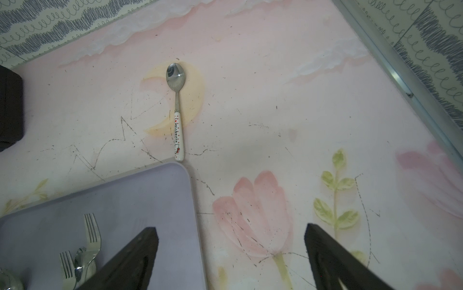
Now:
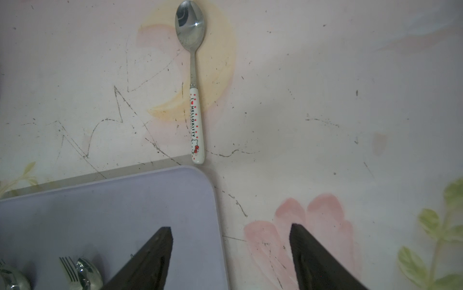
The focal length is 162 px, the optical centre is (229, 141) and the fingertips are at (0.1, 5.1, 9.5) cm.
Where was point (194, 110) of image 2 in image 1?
[177, 125]
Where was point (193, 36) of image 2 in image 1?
[177, 82]
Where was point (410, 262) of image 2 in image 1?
[321, 208]
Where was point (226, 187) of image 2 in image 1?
[199, 176]
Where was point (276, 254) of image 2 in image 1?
[236, 219]
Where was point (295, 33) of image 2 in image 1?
[239, 77]
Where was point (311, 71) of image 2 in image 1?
[249, 97]
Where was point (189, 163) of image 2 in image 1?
[173, 160]
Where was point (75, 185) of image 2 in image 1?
[81, 189]
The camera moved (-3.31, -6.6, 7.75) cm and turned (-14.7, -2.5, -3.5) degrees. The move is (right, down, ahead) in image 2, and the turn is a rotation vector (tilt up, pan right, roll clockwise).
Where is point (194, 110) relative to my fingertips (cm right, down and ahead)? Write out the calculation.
Same point in image 1: (177, 125)
Lens distortion: small
Without the rotation = (177, 125) rotated by (14.7, 2.5, 3.5) degrees = (184, 78)
Shift in y = 78 - 110 = -32 px
Pixels from centre = 78 - 141 = -63 px
Depth = (focal length · move down - pixels from centre · move ahead) / shift = (162 · (-6.6) - (-63) · 7.75) / (-32) = (-1069.2 - (-488.25)) / (-32) = -580.95 / (-32) = 18.2 cm
Right of the camera ≈ -4.0 cm
Down from the camera ≈ -3.3 cm
Offset = (right, down, depth) - fingertips = (-4.0, -3.3, 18.2) - (0.1, 5.1, 9.5) = (-4.1, -8.4, 8.7) cm
Is that point where the fingertips would close? no
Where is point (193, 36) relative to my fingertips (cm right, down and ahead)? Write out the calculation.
Same point in image 1: (177, 82)
Lens distortion: small, but non-square pixels can throw off triangulation
Depth by eye ≈ 18.4 cm
Right of the camera ≈ -4.1 cm
Down from the camera ≈ -11.1 cm
Offset = (right, down, depth) - fingertips = (-4.1, -11.1, 18.4) - (0.1, 5.1, 9.5) = (-4.2, -16.2, 8.9) cm
Is that point where the fingertips would close? no
